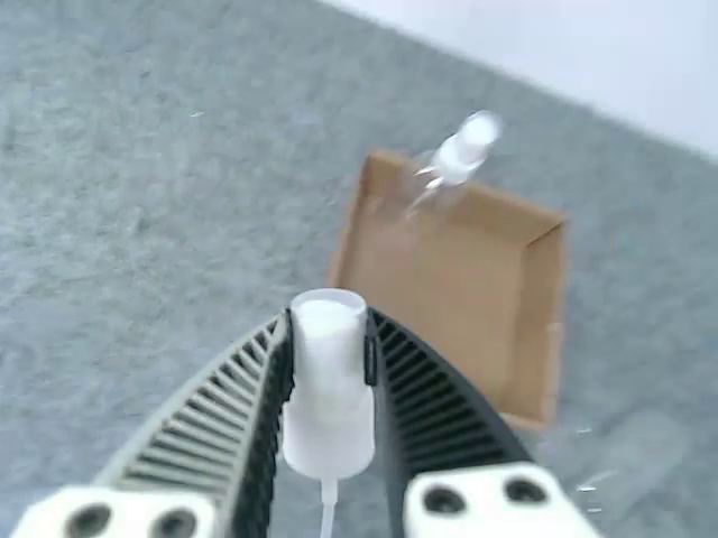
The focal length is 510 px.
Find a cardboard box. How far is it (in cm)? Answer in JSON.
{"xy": [539, 325], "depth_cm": 34.7}
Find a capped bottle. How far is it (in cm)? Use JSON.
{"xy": [453, 163], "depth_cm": 28.4}
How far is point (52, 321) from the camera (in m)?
0.29
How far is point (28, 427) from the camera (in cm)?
27.5
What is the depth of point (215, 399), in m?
0.10
